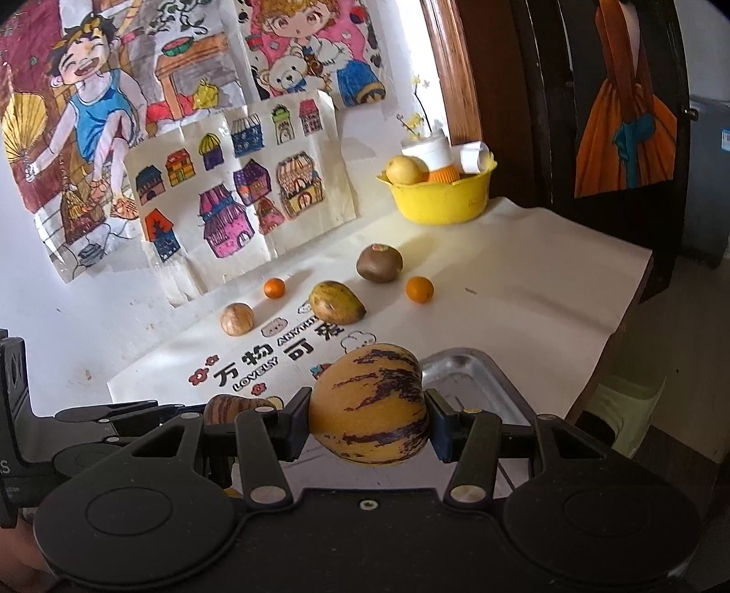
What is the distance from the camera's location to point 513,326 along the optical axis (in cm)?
35.5

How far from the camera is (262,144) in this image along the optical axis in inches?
18.58

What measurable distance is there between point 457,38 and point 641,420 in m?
0.830

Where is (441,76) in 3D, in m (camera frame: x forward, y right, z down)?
(0.533, 0.140, -0.459)

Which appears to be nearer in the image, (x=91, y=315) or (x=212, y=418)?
(x=212, y=418)

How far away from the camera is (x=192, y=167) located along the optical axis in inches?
16.39

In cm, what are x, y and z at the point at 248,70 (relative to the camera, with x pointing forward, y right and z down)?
(40.4, -18.6, -37.9)

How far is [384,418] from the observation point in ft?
0.351

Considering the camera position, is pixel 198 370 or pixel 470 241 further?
pixel 470 241

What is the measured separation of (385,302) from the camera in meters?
0.447

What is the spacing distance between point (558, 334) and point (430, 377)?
147 mm

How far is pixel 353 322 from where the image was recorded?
16.37 inches

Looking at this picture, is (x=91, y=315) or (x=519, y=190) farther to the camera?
(x=519, y=190)

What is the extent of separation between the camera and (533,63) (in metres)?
0.547

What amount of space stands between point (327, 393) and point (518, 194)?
0.749 m

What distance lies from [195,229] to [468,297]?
1.336 feet

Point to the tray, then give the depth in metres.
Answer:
(461, 384), 0.310 metres

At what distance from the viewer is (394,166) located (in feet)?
1.633
